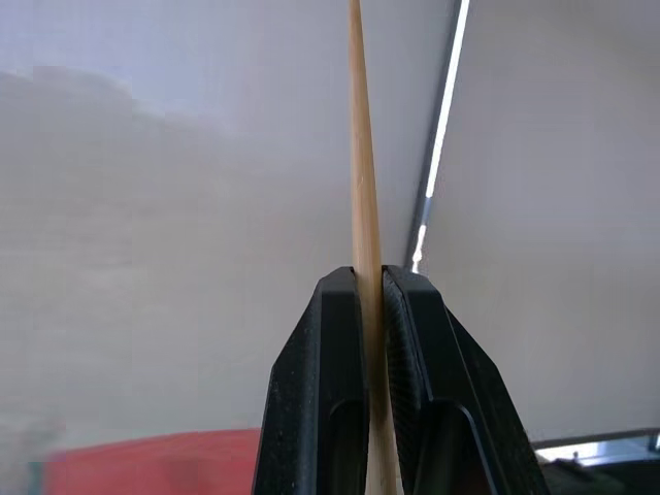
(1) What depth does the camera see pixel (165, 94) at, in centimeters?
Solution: approx. 54.0 centimeters
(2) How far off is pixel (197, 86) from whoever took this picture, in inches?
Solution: approx. 21.8 inches
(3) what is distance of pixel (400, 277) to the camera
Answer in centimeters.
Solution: approx. 8.5 centimeters
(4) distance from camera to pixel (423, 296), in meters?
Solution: approx. 0.077 meters
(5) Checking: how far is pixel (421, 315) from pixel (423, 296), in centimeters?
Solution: approx. 0.5 centimeters
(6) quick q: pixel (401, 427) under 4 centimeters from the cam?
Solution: no
